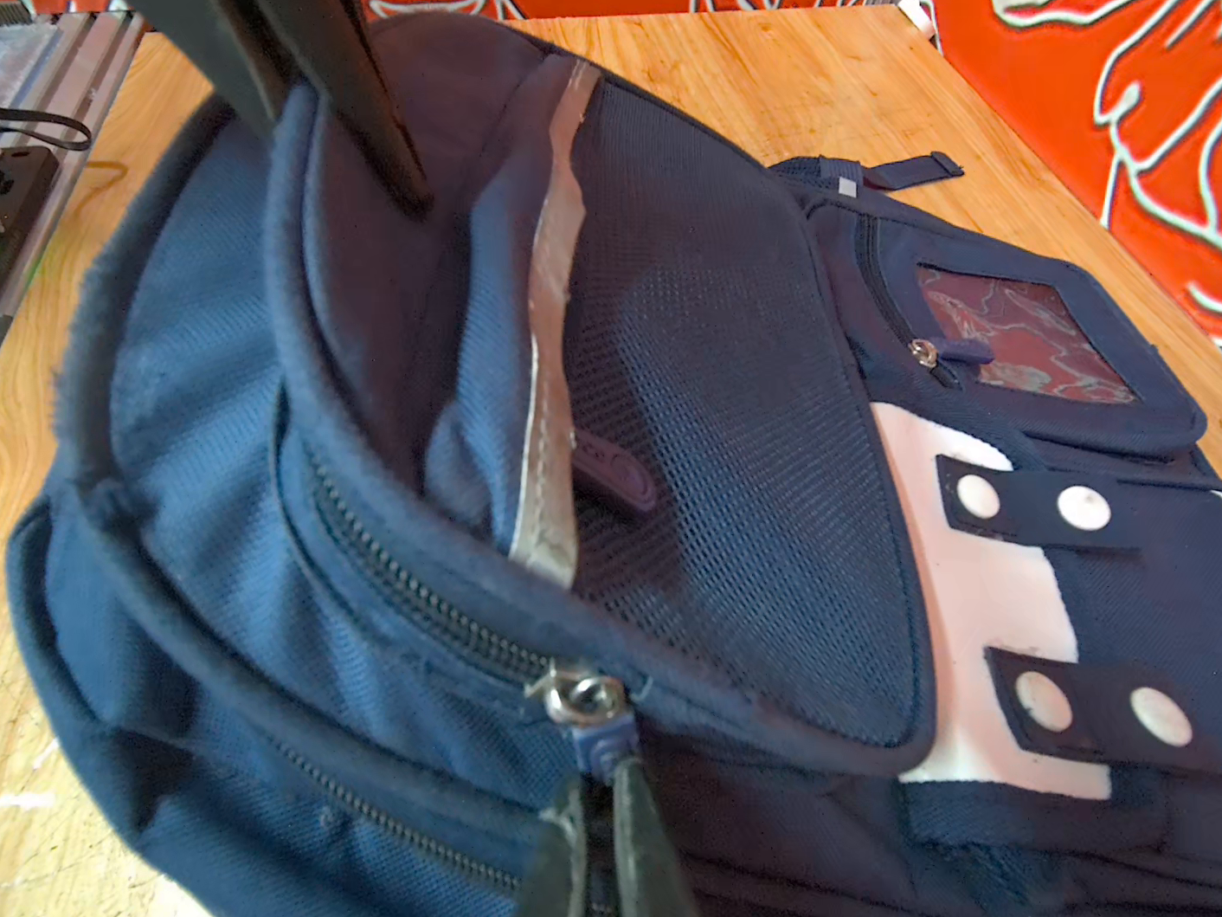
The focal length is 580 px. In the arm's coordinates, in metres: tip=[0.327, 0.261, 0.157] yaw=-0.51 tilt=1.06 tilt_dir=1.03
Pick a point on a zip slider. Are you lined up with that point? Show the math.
Zip slider: at (582, 696)
Where the gripper would land if it went straight down: (594, 794)
Error right in the image ≈ -0.003 m
Error up in the image ≈ 0.010 m
Image right, in the arm's axes = (cos(yaw), sin(yaw)) = (cos(-0.51), sin(-0.51)) = (0.873, -0.488)
Image up, in the arm's axes = (-sin(yaw), cos(yaw)) = (0.488, 0.873)
Move = error right × image right + error up × image up = -0.003 × (0.873, -0.488) + 0.010 × (0.488, 0.873) = (0.002, 0.010) m
Goal = tip + move = (0.327, 0.261) + (0.002, 0.010) = (0.329, 0.271) m
Distance to move = √(0.002² + 0.010²) = 0.010 m
Lined up (within 0.02 m)? 0.010 < 0.02, so yes
